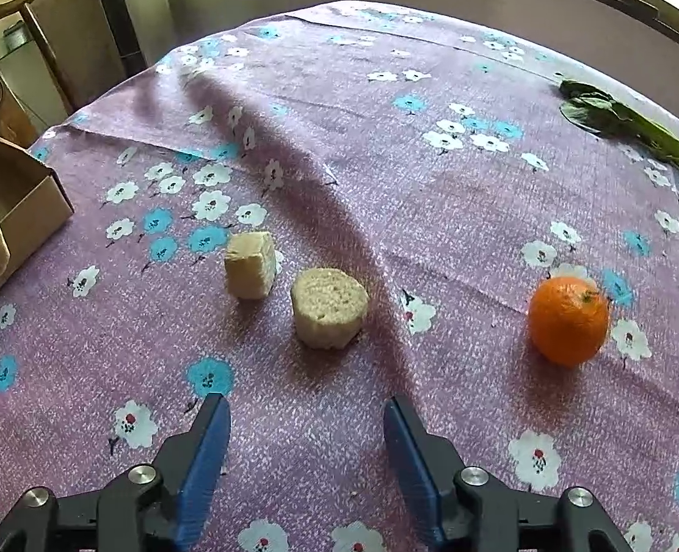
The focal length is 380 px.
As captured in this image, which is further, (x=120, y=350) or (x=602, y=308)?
(x=120, y=350)

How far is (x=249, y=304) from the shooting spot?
0.162 metres

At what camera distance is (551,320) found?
0.126 metres

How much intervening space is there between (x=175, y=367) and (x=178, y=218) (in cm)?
9.7

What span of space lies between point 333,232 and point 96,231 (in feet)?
0.505

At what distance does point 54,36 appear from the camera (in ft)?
3.830

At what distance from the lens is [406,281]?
167mm

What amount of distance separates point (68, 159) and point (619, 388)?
0.427m

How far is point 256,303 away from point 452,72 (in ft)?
0.995

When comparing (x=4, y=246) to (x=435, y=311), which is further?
(x=435, y=311)

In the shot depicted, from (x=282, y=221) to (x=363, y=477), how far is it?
0.130 metres

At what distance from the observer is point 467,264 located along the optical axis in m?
0.171

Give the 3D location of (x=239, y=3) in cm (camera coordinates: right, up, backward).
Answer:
(-40.6, 123.5, -131.1)

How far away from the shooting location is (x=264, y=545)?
0.331 ft

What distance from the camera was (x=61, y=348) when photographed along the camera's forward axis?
0.149m

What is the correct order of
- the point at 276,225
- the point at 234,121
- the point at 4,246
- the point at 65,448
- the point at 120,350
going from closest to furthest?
the point at 4,246 < the point at 65,448 < the point at 120,350 < the point at 276,225 < the point at 234,121

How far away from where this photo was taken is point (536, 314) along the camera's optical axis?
0.134 metres

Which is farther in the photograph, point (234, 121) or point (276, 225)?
point (234, 121)

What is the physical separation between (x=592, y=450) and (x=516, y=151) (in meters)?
0.196

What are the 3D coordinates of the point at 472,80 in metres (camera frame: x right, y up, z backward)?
(0.131, 0.188, -0.309)

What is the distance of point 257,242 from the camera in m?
0.148

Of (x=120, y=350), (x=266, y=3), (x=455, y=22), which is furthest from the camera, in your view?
(x=266, y=3)

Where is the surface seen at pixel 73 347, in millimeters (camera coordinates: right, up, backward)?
(-132, -33, -150)
